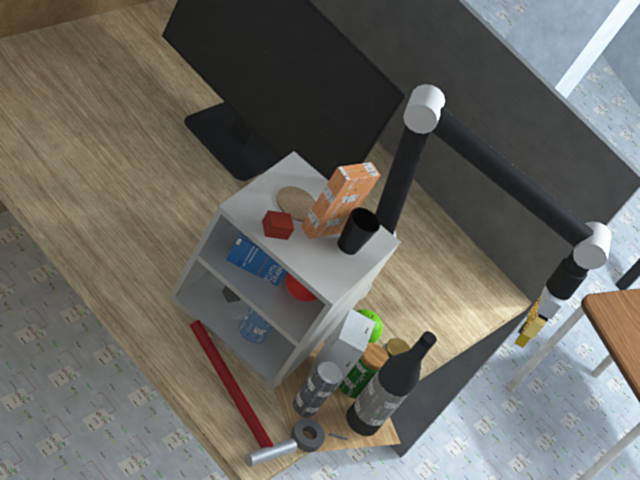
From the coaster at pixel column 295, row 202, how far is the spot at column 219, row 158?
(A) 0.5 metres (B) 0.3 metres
(A)
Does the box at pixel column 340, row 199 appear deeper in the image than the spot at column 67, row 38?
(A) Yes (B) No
(B)
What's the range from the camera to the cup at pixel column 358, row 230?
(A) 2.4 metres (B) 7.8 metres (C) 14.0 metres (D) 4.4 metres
(A)
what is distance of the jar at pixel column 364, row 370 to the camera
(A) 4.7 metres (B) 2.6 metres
(B)
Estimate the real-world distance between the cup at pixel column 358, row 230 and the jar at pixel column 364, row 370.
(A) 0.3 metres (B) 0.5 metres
(A)
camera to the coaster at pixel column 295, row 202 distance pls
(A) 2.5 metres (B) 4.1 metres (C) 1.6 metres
(A)
